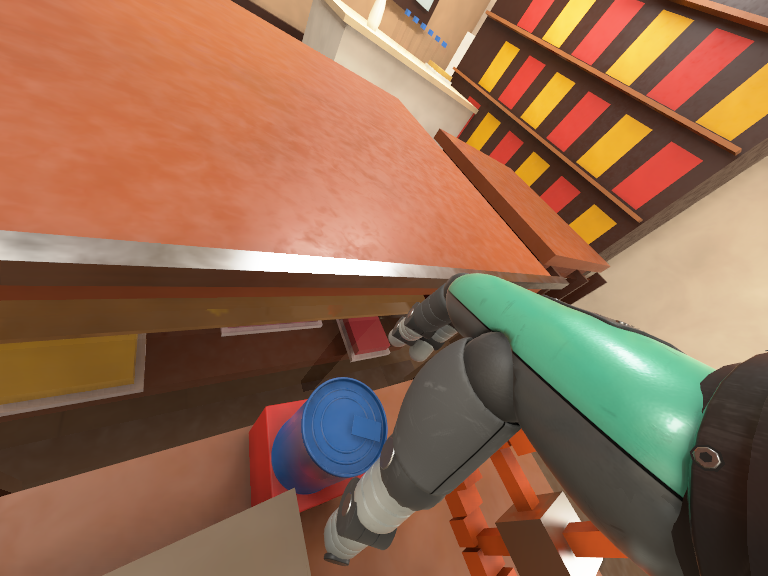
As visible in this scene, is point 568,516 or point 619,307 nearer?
point 568,516

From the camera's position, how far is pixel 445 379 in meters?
0.094

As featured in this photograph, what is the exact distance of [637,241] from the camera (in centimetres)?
261.2

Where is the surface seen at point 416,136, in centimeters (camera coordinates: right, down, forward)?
(15.5, -72.2, 128.3)

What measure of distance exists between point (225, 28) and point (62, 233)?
1002 mm

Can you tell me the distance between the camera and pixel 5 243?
0.201 metres

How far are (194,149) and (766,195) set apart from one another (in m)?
3.626

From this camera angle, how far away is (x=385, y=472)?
0.109 meters

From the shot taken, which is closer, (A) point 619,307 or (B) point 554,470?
(B) point 554,470

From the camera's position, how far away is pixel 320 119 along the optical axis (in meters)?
0.791

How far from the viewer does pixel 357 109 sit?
41.58 inches

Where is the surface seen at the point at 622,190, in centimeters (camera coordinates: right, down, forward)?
(202.1, -82.6, 228.3)

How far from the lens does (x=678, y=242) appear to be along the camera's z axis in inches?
94.52

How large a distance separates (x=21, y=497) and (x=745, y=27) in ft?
12.014

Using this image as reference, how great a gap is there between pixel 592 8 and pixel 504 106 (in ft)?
3.094

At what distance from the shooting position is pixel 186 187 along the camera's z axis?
37.6 centimetres

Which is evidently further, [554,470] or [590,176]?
[590,176]

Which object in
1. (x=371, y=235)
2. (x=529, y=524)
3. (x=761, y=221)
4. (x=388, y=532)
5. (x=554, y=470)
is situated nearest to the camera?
(x=554, y=470)

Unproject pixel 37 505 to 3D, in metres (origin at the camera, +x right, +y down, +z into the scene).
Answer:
(-0.276, 0.173, 0.215)

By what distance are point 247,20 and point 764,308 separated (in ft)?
12.359

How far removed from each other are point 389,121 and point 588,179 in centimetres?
219.0

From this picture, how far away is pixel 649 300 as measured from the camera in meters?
2.544

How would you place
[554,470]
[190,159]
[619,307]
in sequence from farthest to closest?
[619,307], [190,159], [554,470]
